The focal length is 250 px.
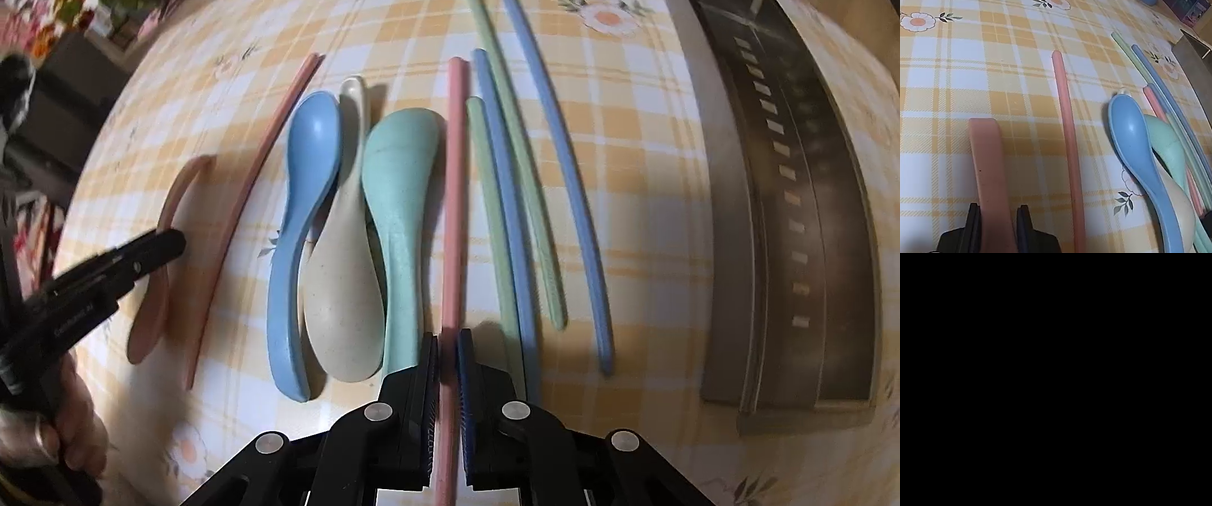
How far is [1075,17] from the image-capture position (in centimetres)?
28.5

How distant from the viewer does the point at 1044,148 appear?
16.3 centimetres

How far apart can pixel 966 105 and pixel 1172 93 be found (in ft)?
0.807

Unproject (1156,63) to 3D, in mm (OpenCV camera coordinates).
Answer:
(139, -85, 317)

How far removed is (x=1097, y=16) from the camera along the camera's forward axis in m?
0.315

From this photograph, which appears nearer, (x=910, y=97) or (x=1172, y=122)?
(x=910, y=97)

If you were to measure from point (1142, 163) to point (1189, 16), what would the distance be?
26.48 inches

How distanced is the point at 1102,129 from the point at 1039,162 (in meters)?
0.066

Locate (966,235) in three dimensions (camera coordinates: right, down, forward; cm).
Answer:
(-3.2, 4.1, 8.5)

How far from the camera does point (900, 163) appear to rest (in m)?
0.116

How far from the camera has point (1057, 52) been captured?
0.223 metres

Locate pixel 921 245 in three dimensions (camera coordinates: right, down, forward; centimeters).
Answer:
(-6.3, 5.8, 9.9)

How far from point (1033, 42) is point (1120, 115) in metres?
0.101

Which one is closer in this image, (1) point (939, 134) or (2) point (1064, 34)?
(1) point (939, 134)

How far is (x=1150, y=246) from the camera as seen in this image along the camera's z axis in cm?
16.0

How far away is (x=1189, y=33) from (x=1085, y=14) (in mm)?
389

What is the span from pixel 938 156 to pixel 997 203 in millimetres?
43

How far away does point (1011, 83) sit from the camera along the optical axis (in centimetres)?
18.1

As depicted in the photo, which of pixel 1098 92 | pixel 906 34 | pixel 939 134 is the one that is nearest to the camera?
pixel 939 134

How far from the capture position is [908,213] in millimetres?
105

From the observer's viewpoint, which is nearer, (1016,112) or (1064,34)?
(1016,112)

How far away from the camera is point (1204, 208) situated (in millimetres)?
211

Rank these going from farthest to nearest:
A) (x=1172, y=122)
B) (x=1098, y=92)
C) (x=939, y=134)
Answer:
(x=1172, y=122), (x=1098, y=92), (x=939, y=134)
